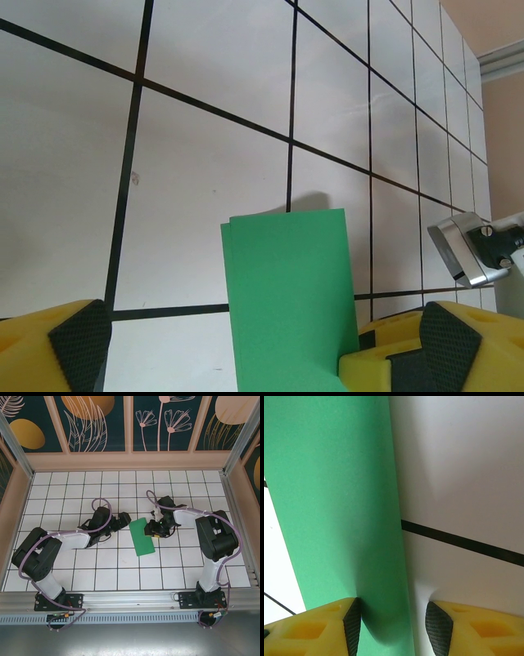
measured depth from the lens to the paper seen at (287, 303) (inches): 7.2
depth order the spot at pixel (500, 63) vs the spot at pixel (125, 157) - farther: spot at pixel (500, 63)
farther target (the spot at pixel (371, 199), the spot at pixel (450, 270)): spot at pixel (371, 199)
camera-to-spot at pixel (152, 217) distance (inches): 5.5
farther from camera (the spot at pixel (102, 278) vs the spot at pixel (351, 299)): spot at pixel (351, 299)
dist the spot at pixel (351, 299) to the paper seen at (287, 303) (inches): 2.0
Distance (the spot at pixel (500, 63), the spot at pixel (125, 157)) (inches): 29.2
